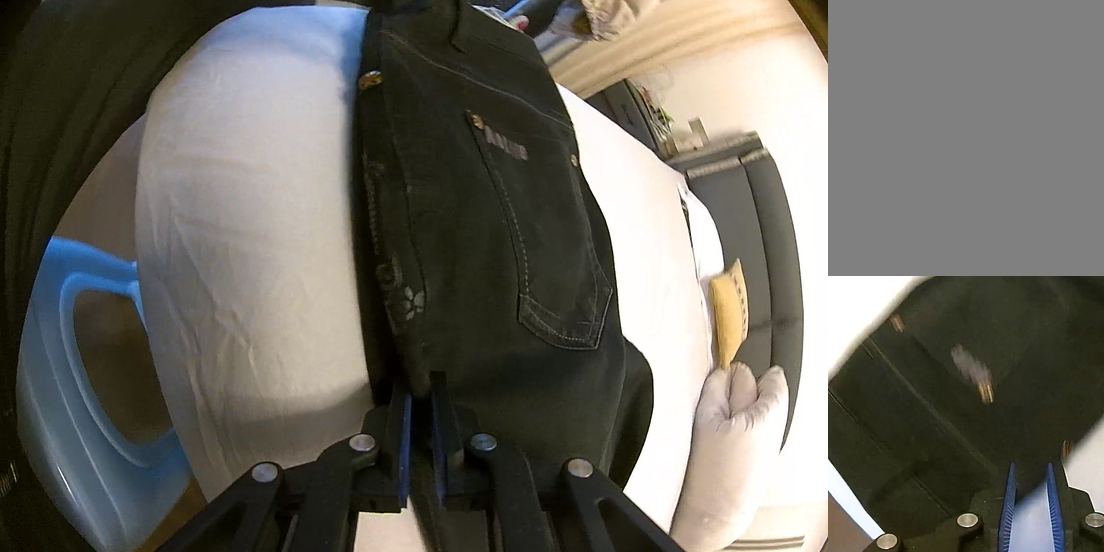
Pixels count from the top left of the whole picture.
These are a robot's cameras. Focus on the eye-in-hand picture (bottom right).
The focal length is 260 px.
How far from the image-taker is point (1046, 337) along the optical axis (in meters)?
0.217

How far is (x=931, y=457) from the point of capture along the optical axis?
0.203 metres

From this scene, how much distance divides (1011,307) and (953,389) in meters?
0.098

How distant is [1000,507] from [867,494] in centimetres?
15.1

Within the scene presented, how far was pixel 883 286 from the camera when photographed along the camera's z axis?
300 mm

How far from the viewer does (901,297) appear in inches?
11.04

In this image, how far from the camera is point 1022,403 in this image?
0.202m

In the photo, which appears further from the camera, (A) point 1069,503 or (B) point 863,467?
(B) point 863,467

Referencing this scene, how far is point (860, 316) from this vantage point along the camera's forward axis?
0.944 feet

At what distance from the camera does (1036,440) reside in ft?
0.622

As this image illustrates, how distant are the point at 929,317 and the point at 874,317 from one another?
0.074m

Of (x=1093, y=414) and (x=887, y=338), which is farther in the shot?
(x=887, y=338)

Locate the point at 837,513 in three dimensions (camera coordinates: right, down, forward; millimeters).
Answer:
(-129, 93, 222)

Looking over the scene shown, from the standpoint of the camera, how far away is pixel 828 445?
23.4 cm

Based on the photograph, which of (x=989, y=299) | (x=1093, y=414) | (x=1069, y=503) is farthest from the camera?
(x=989, y=299)

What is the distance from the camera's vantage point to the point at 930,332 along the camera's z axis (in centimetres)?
24.8

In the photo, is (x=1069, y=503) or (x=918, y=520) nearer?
(x=1069, y=503)

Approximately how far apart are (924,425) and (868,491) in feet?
0.241

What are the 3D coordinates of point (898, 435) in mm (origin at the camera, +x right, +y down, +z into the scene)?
(-56, 18, 216)

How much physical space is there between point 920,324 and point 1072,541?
9.37 inches

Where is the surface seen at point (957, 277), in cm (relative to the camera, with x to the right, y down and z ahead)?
(-1.7, -15.0, 27.0)

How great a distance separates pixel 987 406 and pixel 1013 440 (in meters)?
0.034

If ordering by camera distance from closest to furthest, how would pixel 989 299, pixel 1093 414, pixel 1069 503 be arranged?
pixel 1069 503, pixel 1093 414, pixel 989 299
